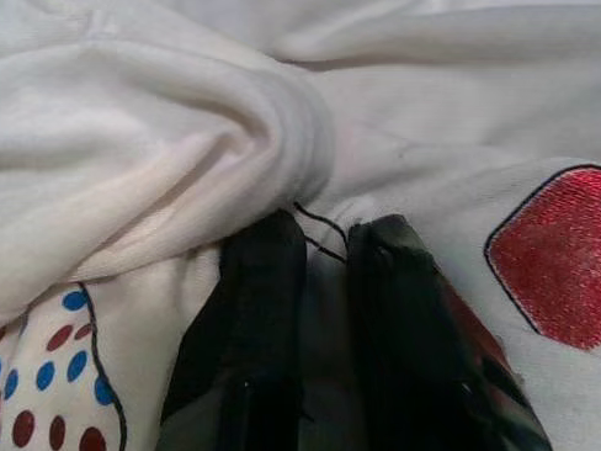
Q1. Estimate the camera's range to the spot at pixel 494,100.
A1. Its depth is about 9.9 centimetres.

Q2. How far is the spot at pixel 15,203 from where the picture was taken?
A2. Approximately 8.3 centimetres.

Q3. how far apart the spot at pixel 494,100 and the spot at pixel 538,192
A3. 2.2 centimetres

